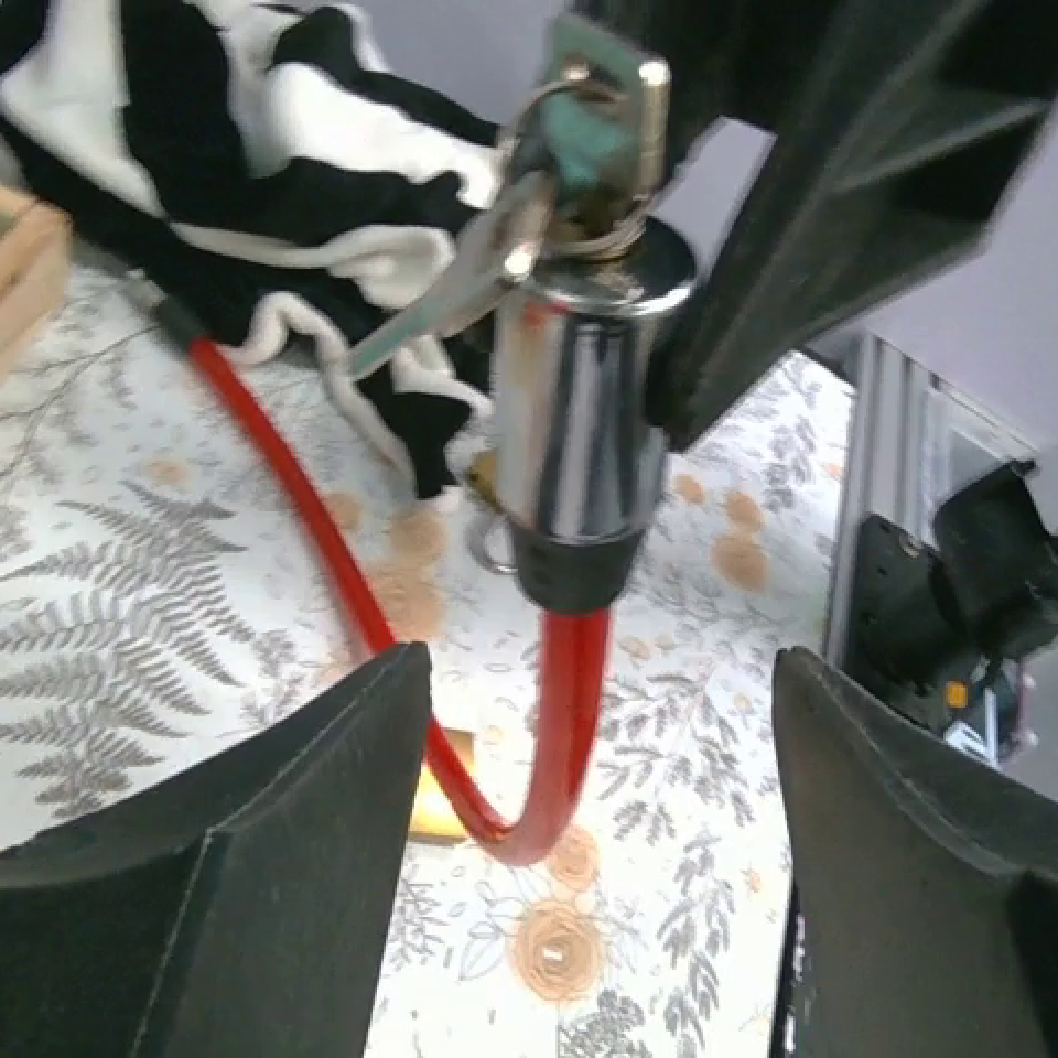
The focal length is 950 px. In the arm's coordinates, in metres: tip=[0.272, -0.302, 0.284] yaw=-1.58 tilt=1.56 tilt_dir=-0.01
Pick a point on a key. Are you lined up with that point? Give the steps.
Key: pixel (503, 236)
Where the gripper would land if lowered vertically: (283, 1025)
Offset right in the image ~ -0.037 m, after correcting for the viewing angle (in raw pixels, the point is right of the landing spot)
Offset up in the image ~ 0.015 m
Image right, in the arm's axes = (cos(yaw), sin(yaw)) = (cos(-1.58), sin(-1.58)) = (-0.009, -1.000)
Image up, in the arm's axes = (-sin(yaw), cos(yaw)) = (1.000, -0.009)
Move = offset right * image right + offset up * image up = -0.037 * (-0.009, -1.000) + 0.015 * (1.000, -0.009) = (0.015, 0.037) m
Goal = tip + move = (0.272, -0.302) + (0.015, 0.037) = (0.287, -0.265) m
Length of the move = sqrt(0.015**2 + 0.037**2) = 0.040 m
Lined up (within 0.02 m)? 0.040 >= 0.02, so no
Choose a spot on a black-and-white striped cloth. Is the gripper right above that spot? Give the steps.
Black-and-white striped cloth: pixel (270, 170)
Where the gripper would land if lowered vertically: (283, 1025)
Offset right in the image ~ -0.100 m
Offset up in the image ~ 0.342 m
Image right, in the arm's axes = (cos(yaw), sin(yaw)) = (cos(-1.58), sin(-1.58)) = (-0.009, -1.000)
Image up, in the arm's axes = (-sin(yaw), cos(yaw)) = (1.000, -0.009)
Move = offset right * image right + offset up * image up = -0.100 * (-0.009, -1.000) + 0.342 * (1.000, -0.009) = (0.343, 0.097) m
Goal = tip + move = (0.272, -0.302) + (0.343, 0.097) = (0.615, -0.205) m
Length of the move = sqrt(0.343**2 + 0.097**2) = 0.356 m
Lined up (within 0.02 m)? 0.356 >= 0.02, so no
